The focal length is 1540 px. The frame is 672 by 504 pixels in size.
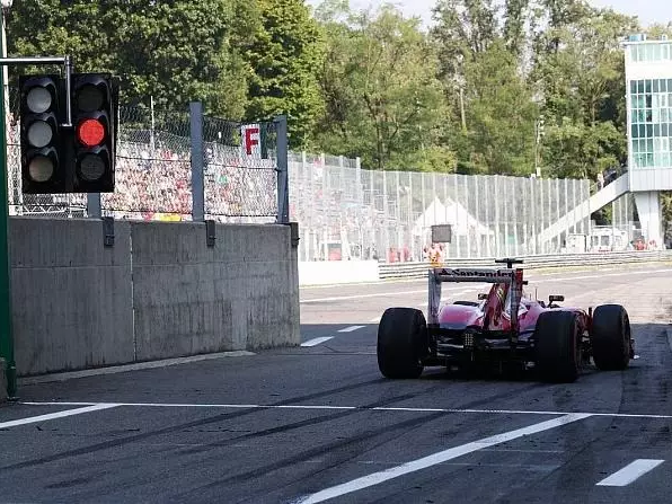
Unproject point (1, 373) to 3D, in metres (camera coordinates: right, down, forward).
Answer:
(-3.10, 1.13, 14.27)

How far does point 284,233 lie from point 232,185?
1704 mm

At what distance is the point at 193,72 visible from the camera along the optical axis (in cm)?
7138

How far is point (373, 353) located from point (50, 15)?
166 feet

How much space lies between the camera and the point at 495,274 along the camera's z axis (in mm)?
16422

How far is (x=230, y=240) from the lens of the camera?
22.0m

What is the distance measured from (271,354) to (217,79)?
51.9m

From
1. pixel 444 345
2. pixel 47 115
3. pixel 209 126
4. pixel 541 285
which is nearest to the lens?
pixel 47 115

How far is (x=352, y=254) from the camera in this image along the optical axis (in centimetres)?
6238

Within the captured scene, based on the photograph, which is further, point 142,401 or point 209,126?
point 209,126

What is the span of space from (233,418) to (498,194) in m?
64.9

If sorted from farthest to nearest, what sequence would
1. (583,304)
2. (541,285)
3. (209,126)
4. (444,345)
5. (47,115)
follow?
(541,285)
(583,304)
(209,126)
(444,345)
(47,115)

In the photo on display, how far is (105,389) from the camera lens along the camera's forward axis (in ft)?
51.5

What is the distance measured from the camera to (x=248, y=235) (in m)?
22.7

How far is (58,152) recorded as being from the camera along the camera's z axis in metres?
13.4

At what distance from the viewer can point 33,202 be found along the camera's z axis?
57.4 ft

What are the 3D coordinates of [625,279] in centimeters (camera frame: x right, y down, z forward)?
(1159, 108, 6172)

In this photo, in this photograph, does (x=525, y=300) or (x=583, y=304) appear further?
(x=583, y=304)

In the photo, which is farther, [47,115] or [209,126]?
[209,126]

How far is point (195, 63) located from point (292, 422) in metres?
59.8

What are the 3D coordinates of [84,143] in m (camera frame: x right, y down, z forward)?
(-2.18, -0.94, 13.34)

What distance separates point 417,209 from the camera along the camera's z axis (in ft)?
227

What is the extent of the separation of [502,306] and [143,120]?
225 inches
